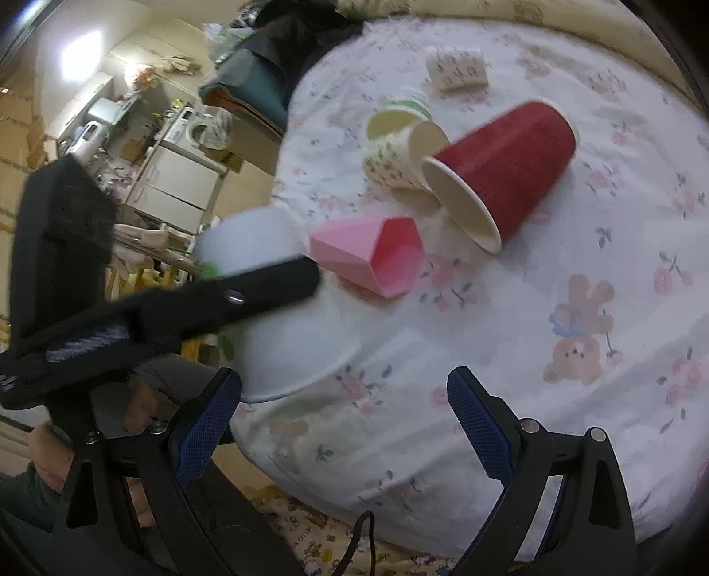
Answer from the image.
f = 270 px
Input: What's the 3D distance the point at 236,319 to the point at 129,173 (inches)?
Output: Approximately 114.1 inches.
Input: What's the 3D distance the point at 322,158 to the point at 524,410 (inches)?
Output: Approximately 15.8 inches.
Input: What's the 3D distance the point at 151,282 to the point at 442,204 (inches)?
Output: Approximately 79.0 inches.
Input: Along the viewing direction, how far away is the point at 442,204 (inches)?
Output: Looks like 8.6 inches.
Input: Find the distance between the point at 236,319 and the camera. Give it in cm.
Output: It's roughly 9.0 centimetres from the lens.
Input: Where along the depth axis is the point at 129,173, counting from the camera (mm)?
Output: That's 1814 millimetres.
